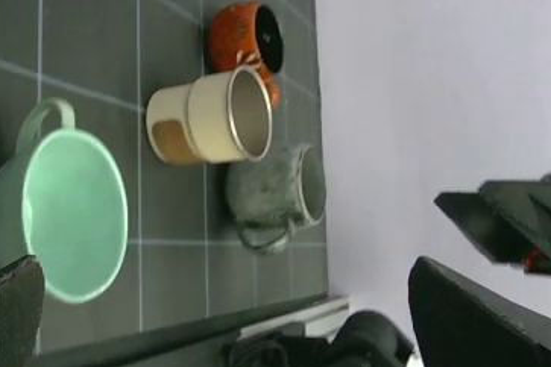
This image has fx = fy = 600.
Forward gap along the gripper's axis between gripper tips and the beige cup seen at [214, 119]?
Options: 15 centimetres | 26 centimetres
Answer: 26 centimetres
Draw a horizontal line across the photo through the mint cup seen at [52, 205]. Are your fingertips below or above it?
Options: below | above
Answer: below
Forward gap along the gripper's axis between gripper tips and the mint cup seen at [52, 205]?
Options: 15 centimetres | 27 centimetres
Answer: 15 centimetres
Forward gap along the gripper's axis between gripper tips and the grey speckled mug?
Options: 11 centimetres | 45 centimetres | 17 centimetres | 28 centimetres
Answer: 28 centimetres
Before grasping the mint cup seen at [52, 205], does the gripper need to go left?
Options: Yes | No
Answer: Yes
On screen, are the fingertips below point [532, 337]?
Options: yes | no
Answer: no
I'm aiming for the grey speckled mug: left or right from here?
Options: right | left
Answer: right
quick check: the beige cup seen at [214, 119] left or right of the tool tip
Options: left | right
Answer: left
